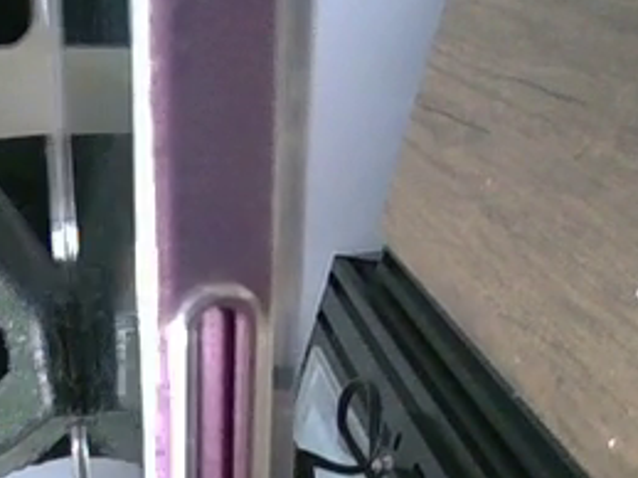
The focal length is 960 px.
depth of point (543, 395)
Close to 40.9 centimetres.

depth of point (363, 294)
Close to 64.5 centimetres.

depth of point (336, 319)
Close to 67.5 centimetres.

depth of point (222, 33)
Close to 6.3 centimetres.

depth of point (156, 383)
Close to 6.9 centimetres.

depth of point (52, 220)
Close to 18.9 centimetres.

